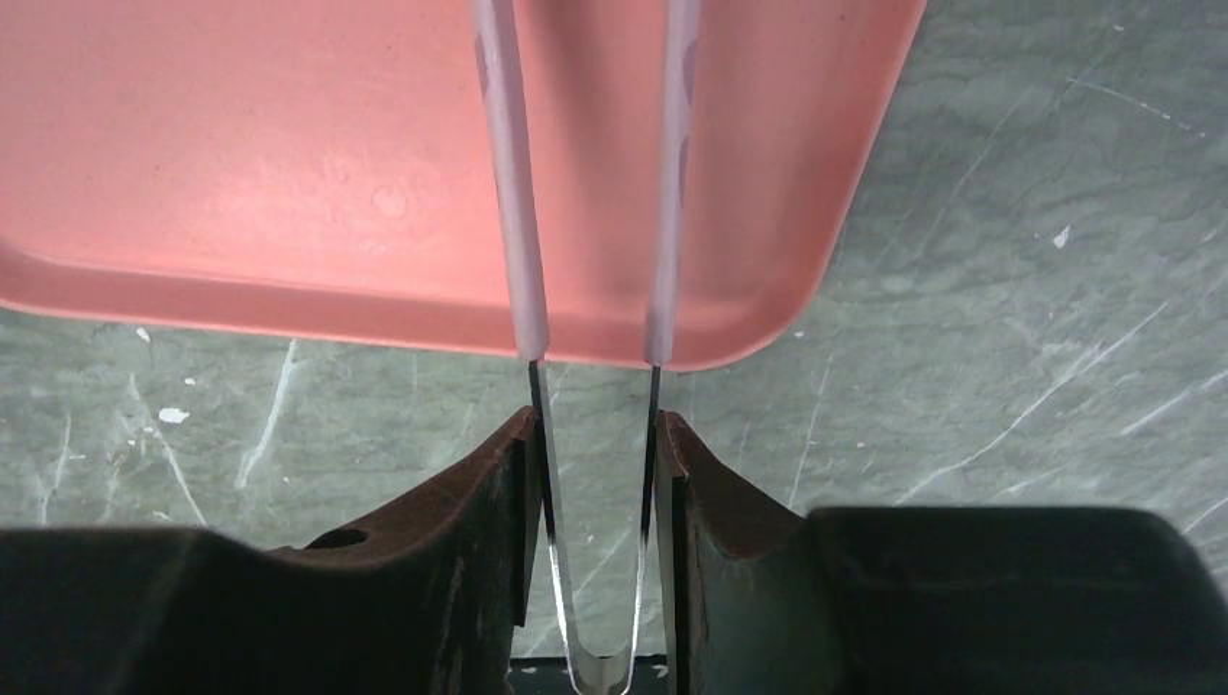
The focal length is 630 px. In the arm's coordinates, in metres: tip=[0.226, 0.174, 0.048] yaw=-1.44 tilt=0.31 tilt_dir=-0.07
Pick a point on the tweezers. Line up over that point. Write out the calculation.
Tweezers: at (517, 223)
Spot straight below the gripper: (598, 350)
Gap right in the image ~ -0.016 m
Gap up in the image ~ 0.046 m
Image right, in the arm's axes = (cos(yaw), sin(yaw)) = (cos(-1.44), sin(-1.44)) = (0.130, -0.991)
Image up, in the arm's axes = (-sin(yaw), cos(yaw)) = (0.991, 0.130)
Move = gap right * image right + gap up * image up = -0.016 * (0.130, -0.991) + 0.046 * (0.991, 0.130) = (0.044, 0.022) m
New position = tip + move = (0.226, 0.174) + (0.044, 0.022) = (0.270, 0.196) m
Length of the move = sqrt(0.044**2 + 0.022**2) = 0.049 m
Lined up before moving (within 0.02 m)? 0.049 >= 0.02, so no
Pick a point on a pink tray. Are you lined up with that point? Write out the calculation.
Pink tray: at (249, 181)
Spot straight below the gripper: (598, 350)
Gap right in the image ~ -0.082 m
Gap up in the image ~ 0.049 m
Image right, in the arm's axes = (cos(yaw), sin(yaw)) = (cos(-1.44), sin(-1.44)) = (0.130, -0.991)
Image up, in the arm's axes = (-sin(yaw), cos(yaw)) = (0.991, 0.130)
Move = gap right * image right + gap up * image up = -0.082 * (0.130, -0.991) + 0.049 * (0.991, 0.130) = (0.038, 0.088) m
New position = tip + move = (0.226, 0.174) + (0.038, 0.088) = (0.264, 0.262) m
Length of the move = sqrt(0.038**2 + 0.088**2) = 0.096 m
Lined up (within 0.02 m)? 0.096 >= 0.02, so no
